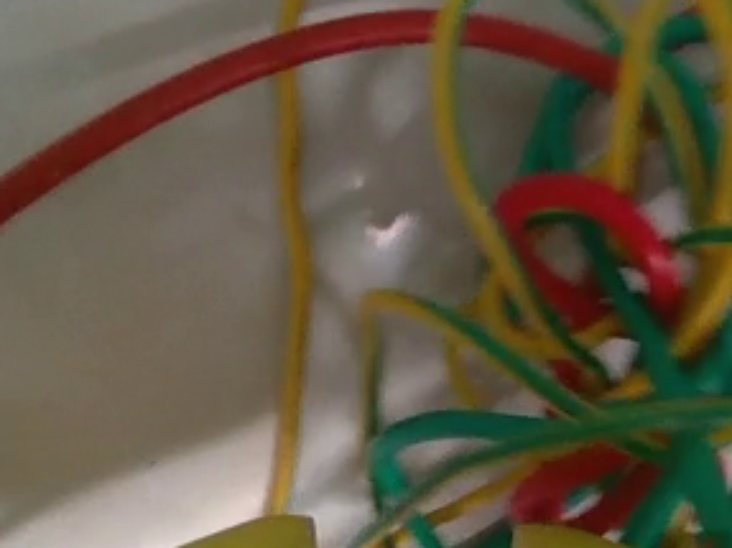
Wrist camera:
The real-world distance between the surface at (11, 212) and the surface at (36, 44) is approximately 1.5 cm.
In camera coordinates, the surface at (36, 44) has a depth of 8.9 cm.
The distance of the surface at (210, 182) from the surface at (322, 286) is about 1.7 cm.
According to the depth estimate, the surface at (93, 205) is 9.6 cm from the camera.
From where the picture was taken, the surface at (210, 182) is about 9.9 cm away.
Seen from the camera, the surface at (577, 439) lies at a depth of 9.4 cm.
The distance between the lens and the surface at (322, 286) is 10.7 cm.
